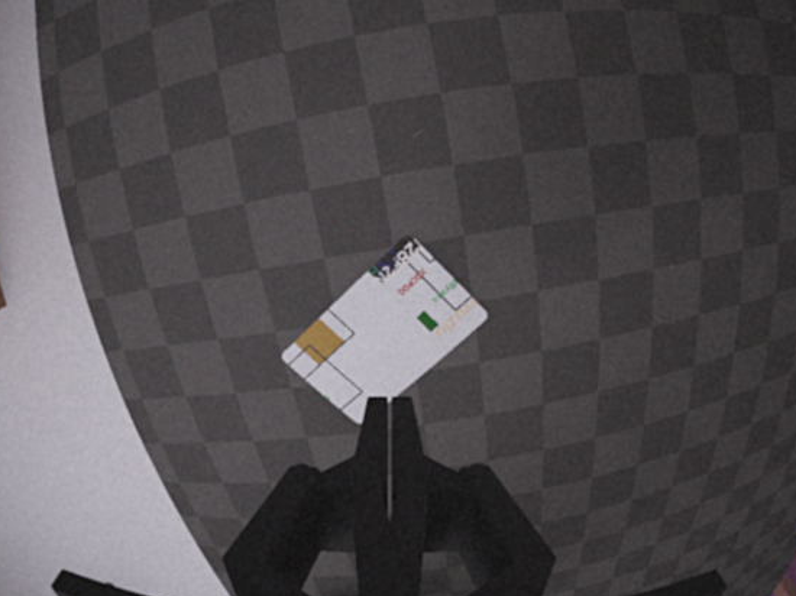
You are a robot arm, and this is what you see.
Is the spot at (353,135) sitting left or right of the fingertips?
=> left
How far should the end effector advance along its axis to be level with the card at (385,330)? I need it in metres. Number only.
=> 0.070
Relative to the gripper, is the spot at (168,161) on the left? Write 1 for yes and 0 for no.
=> 1
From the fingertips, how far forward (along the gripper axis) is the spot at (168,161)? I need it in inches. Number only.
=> 2.9
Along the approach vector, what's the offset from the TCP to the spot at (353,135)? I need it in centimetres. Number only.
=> 7.1
